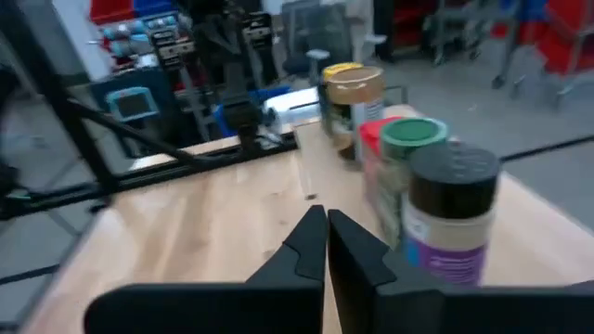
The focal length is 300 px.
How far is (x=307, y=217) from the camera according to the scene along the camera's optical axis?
9.5 cm

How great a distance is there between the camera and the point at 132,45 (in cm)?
243.7

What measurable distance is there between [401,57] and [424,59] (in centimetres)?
46.0

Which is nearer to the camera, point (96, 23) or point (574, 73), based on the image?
point (574, 73)

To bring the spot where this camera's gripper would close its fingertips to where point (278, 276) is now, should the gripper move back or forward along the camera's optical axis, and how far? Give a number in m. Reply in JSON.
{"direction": "back", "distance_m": 0.049}

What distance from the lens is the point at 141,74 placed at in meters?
2.367

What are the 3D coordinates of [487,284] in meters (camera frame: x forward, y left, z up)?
(0.211, -0.134, -0.081)

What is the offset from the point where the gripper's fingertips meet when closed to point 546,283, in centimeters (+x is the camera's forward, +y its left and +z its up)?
(9.3, -15.8, -5.8)

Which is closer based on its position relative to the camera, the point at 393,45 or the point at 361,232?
the point at 361,232

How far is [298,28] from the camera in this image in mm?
3290

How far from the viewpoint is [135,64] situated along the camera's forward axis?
254.5 centimetres

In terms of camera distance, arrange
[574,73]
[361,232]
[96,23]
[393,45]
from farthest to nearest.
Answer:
1. [393,45]
2. [96,23]
3. [574,73]
4. [361,232]

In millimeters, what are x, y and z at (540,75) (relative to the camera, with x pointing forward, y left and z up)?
(2988, -2436, 952)

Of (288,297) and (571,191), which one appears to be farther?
(571,191)

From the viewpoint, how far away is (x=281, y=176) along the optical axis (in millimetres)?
676

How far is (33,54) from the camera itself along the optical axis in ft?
1.876

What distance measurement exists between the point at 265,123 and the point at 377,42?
2.321 metres

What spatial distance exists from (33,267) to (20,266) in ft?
0.418

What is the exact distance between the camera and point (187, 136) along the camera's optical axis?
2.723 metres

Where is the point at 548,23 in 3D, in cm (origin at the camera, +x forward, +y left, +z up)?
(251.2, -210.8, 123.7)

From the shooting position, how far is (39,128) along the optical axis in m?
4.600

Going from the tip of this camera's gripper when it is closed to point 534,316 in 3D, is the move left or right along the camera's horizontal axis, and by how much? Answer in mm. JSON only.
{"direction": "right", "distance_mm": 18}

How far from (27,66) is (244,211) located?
50.5 cm

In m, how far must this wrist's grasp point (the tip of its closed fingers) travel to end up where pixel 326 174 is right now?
0.265

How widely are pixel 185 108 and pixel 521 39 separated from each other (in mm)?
3256

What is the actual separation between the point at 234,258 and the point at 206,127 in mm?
2342

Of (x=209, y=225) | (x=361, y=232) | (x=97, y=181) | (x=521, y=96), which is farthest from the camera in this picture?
(x=521, y=96)
